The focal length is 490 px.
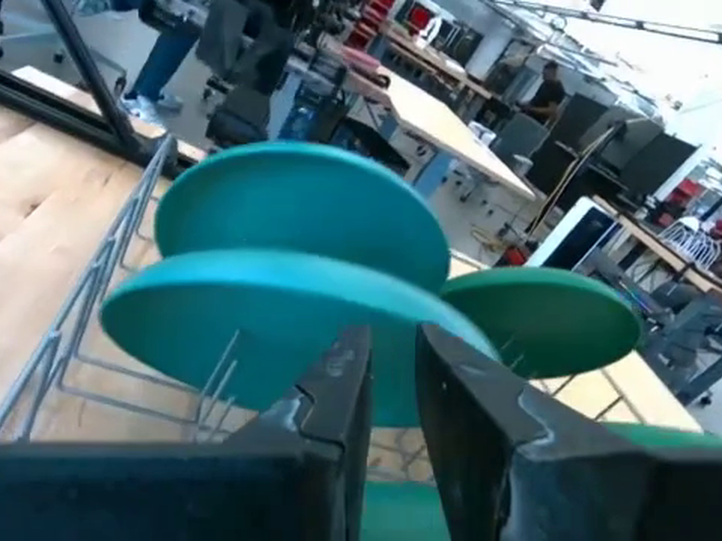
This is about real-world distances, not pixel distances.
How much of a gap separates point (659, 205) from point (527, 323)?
373.8cm

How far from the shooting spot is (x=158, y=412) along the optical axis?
41.0 cm

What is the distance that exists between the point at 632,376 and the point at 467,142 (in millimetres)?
1636

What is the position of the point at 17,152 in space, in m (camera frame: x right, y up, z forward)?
(-0.432, 0.148, 0.588)

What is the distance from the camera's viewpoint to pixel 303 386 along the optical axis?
0.08 meters

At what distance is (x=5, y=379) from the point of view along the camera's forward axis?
1.183 ft

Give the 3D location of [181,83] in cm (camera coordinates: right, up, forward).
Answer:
(-122.2, 127.0, 323.4)

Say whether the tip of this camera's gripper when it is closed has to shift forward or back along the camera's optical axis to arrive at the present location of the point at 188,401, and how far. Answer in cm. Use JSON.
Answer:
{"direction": "forward", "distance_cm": 32.6}

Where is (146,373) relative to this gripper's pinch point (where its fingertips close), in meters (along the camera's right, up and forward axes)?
(-0.201, -0.076, 0.325)

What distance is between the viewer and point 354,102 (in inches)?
110.71

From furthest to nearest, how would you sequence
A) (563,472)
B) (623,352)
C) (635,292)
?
(635,292) → (623,352) → (563,472)

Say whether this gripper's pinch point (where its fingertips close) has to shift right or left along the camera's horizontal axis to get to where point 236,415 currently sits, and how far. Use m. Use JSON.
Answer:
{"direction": "left", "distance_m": 0.123}

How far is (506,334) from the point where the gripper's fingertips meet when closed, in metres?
0.49

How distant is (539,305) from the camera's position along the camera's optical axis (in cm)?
51.1

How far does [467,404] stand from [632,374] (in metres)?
1.29

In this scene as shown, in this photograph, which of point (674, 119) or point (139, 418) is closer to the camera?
point (139, 418)

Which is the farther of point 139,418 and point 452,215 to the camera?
point 452,215

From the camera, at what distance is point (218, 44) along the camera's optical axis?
40.9 centimetres

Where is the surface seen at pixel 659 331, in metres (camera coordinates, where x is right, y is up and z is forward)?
(1.730, -0.353, 2.899)

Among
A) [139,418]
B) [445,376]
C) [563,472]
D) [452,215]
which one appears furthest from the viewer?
[452,215]

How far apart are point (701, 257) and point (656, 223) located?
1.515ft

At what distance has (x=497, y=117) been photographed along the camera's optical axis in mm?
5269

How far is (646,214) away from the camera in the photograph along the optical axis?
366.2 centimetres

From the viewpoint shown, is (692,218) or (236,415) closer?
(236,415)

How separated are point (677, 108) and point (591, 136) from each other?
1101 millimetres

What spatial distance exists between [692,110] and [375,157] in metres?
3.60

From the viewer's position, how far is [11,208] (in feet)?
1.66
